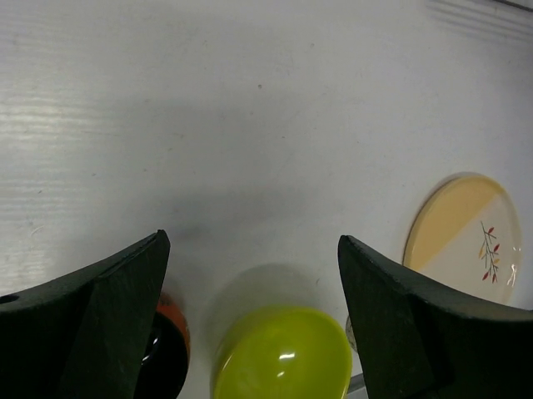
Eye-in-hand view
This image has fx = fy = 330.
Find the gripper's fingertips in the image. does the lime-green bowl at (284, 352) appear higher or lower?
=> lower
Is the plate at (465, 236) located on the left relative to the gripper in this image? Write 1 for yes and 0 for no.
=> 0
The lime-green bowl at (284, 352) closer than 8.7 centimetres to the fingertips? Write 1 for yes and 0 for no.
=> 0
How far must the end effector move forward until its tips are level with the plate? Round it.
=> 13 centimetres
